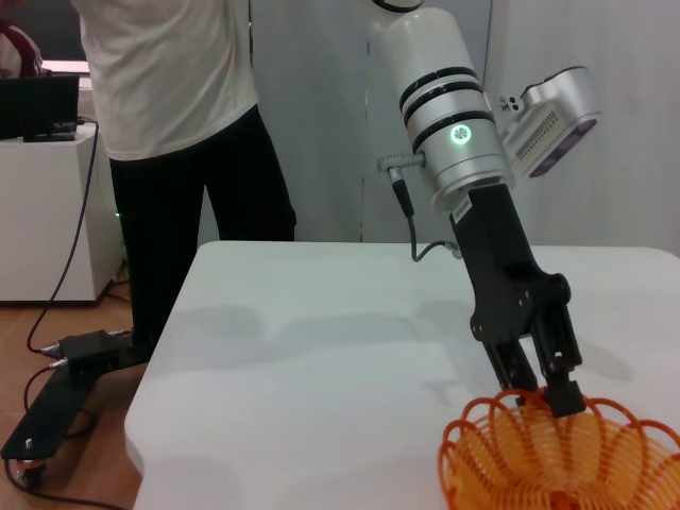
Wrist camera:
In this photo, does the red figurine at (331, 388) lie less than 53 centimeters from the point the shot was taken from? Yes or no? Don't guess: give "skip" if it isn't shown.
skip
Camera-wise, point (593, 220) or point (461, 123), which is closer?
point (461, 123)
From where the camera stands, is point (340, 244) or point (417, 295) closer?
point (417, 295)
